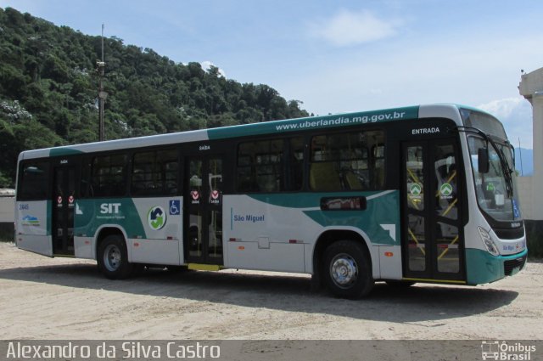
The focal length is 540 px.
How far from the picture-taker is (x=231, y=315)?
26.6ft

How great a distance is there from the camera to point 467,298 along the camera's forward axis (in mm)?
8992

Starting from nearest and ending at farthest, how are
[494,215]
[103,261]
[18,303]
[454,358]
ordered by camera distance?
[454,358] → [494,215] → [18,303] → [103,261]

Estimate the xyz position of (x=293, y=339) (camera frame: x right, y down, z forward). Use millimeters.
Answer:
(277, 1952, 6590)

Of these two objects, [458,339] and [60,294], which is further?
[60,294]

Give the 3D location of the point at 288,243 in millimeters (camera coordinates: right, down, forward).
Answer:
(293, 1110, 9469)

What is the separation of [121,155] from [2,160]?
5446 cm

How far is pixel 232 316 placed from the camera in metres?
8.05

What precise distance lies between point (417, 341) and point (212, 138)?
588 centimetres

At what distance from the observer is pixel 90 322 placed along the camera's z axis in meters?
7.84

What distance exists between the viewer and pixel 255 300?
9.34 meters

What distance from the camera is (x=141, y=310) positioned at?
28.5 feet

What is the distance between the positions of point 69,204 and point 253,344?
8.35 meters

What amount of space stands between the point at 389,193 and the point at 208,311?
3.41m

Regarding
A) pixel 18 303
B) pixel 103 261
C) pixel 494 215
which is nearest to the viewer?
pixel 494 215

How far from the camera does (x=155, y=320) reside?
25.8ft

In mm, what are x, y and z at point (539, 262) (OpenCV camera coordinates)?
(6896, 2098, 13797)

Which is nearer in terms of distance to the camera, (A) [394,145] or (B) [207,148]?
(A) [394,145]

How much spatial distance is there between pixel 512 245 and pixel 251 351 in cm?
444

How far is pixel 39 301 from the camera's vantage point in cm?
973

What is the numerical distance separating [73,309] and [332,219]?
14.9 ft

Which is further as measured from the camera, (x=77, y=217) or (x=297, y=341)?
(x=77, y=217)

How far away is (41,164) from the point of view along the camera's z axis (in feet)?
45.5
